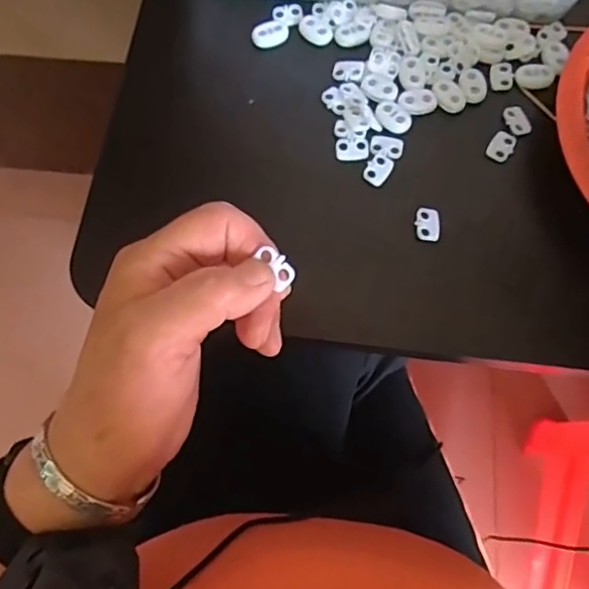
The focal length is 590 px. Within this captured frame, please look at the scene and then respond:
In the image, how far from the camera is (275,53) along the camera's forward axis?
36.8cm

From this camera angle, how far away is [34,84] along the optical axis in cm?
154.3

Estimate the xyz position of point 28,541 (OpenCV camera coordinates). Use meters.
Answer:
(-0.099, 0.092, 0.219)

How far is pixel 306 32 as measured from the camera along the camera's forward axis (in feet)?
1.182

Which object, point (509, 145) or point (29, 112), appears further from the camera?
point (29, 112)

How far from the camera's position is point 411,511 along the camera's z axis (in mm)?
460

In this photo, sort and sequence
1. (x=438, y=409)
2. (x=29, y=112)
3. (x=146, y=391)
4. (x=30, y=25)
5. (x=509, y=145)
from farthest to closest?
(x=29, y=112)
(x=30, y=25)
(x=438, y=409)
(x=509, y=145)
(x=146, y=391)

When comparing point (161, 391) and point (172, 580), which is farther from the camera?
point (172, 580)

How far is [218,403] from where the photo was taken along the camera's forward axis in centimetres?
43.4

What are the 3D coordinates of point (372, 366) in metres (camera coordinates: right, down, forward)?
(0.067, 0.062, 0.503)

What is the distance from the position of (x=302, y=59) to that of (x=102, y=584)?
30.7 centimetres

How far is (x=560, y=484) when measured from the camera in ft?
2.782

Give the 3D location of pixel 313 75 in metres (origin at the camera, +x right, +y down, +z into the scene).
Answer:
(0.012, -0.140, 0.374)

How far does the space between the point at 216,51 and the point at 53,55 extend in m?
1.353

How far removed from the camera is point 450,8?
0.362 m

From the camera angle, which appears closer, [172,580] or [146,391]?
[146,391]

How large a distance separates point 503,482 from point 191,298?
90.8cm

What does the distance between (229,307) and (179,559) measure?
0.182 metres

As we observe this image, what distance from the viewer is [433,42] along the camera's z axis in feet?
1.163

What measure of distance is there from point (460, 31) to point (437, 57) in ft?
0.077

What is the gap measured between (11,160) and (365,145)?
1.569 metres

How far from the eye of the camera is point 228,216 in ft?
0.769

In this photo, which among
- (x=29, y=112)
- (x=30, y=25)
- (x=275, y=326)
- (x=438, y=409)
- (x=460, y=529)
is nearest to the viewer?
(x=275, y=326)
